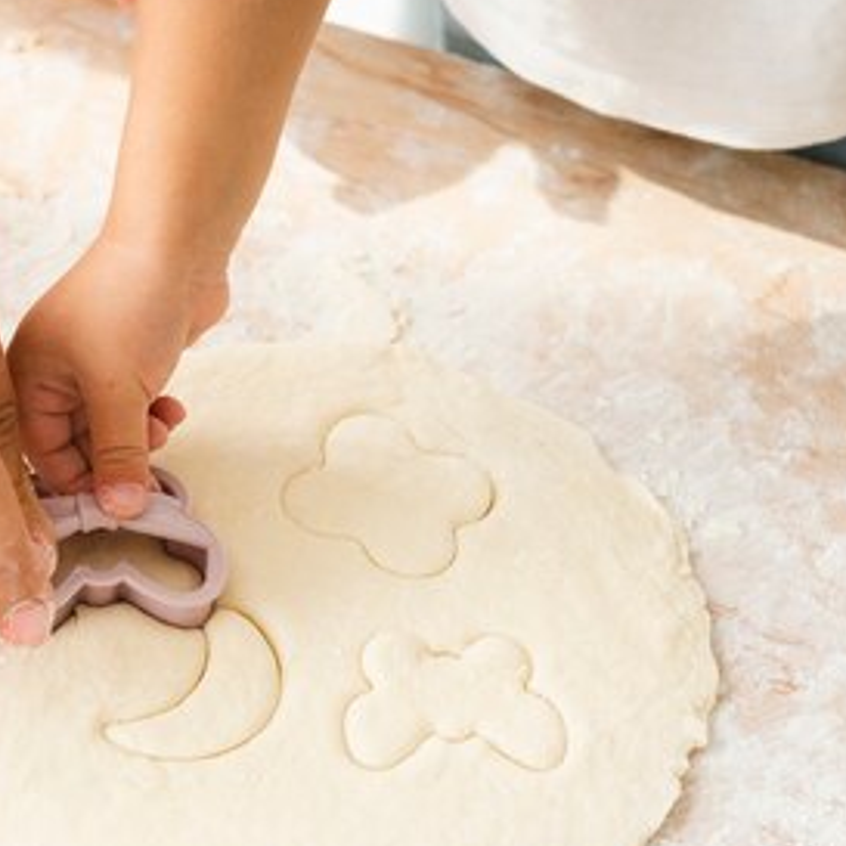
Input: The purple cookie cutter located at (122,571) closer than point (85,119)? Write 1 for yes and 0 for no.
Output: 1
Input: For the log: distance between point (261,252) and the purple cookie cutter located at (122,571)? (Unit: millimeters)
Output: 151 mm
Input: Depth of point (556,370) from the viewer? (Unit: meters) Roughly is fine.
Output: 0.91 m
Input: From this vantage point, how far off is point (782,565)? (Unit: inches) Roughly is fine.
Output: 34 in
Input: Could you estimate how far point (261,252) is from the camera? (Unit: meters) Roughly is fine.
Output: 0.94 m
